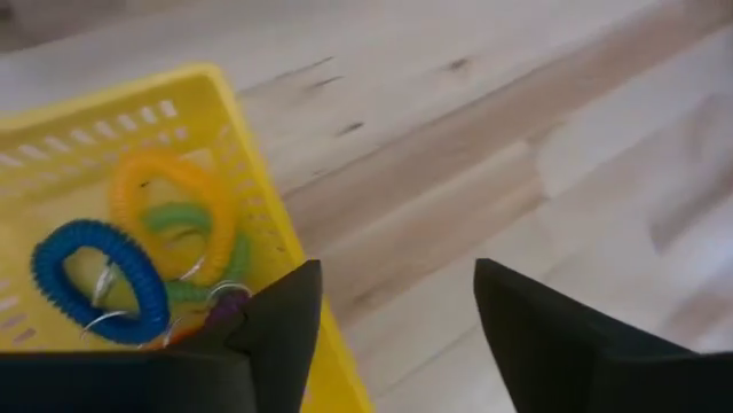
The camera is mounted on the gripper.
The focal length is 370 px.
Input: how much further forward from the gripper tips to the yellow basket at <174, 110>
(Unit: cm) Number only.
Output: 3.8
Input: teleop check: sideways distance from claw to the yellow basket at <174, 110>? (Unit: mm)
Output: left 79
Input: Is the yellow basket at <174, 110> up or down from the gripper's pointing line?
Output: up
